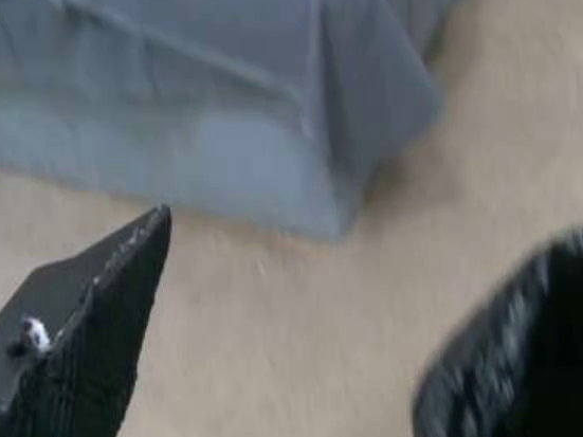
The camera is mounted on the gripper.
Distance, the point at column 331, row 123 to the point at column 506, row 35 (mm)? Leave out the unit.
489
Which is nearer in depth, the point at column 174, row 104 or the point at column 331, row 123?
point at column 331, row 123
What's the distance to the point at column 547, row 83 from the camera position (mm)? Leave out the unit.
779
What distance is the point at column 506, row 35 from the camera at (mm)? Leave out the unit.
881
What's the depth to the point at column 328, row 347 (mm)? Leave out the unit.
610
